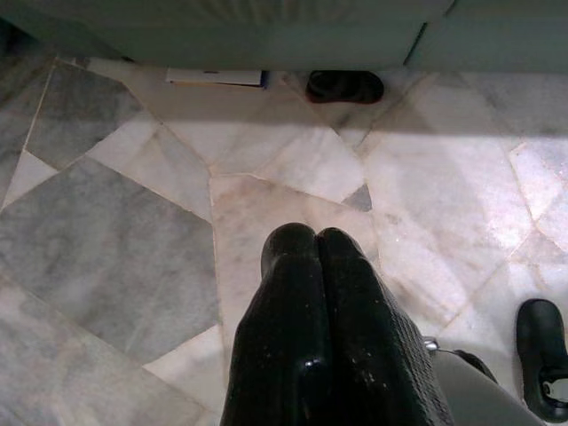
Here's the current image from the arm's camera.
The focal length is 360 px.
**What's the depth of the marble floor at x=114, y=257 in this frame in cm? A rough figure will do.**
77 cm.

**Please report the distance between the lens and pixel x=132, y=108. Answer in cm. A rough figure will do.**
81 cm.

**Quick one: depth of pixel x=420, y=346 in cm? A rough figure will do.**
6 cm.

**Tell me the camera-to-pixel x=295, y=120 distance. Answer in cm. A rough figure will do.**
74 cm.

